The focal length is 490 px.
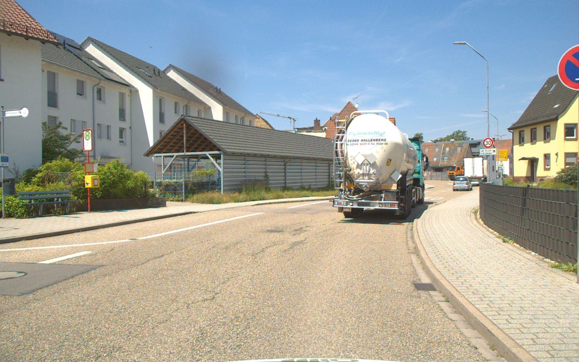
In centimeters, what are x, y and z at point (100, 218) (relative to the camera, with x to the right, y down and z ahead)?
(-640, 128, 1610)

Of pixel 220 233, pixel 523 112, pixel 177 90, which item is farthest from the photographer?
pixel 523 112

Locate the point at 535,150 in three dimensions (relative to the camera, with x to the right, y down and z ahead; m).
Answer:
(26.86, -2.93, 54.27)

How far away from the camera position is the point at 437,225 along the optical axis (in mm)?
15072

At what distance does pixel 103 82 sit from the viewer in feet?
120

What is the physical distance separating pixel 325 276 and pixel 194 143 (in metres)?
26.7

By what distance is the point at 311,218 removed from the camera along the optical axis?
1879 cm

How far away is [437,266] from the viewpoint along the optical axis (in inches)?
323

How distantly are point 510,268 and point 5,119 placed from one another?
47.9 ft

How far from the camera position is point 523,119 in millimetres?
57755

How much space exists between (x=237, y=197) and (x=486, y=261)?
66.3ft

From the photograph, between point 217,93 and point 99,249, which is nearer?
point 99,249

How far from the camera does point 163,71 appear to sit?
51.9 m

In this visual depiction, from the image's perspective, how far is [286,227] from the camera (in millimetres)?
15460

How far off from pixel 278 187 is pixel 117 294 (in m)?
27.8

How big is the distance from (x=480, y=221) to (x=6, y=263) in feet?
43.7

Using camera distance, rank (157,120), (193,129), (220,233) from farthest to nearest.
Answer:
(157,120) > (193,129) > (220,233)

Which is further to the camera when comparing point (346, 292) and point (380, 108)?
point (380, 108)

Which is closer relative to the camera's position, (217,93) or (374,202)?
(374,202)

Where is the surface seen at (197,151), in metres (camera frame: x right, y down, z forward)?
(-6.77, -1.76, 34.11)

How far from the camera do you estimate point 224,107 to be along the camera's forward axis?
50980mm

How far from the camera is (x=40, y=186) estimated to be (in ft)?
56.1

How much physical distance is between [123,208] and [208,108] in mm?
32060
